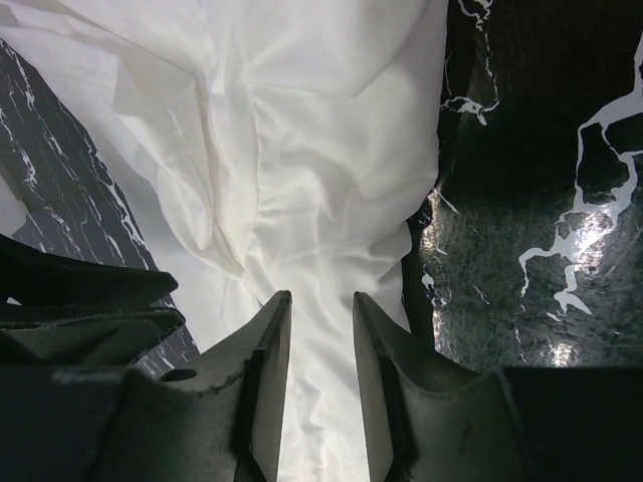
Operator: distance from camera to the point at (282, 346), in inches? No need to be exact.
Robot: approx. 4 inches
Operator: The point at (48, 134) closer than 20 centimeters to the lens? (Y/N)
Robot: N
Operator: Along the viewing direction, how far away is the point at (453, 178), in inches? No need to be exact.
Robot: approx. 6 inches
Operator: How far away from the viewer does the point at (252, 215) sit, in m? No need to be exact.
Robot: approx. 0.19 meters
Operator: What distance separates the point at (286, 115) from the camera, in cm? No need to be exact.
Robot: approx. 15 centimeters
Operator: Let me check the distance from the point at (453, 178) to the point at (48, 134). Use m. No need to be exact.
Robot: approx. 0.34 meters
